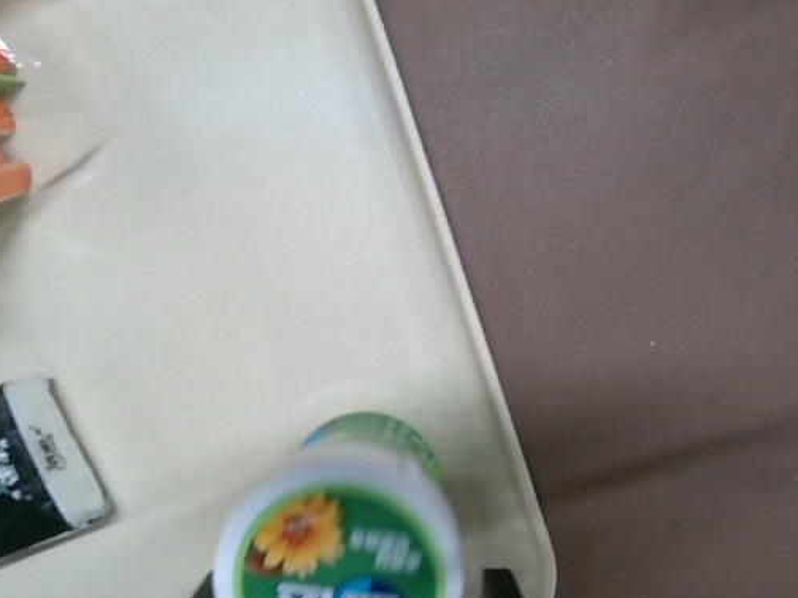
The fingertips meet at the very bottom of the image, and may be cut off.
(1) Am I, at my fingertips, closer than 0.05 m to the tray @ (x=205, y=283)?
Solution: no
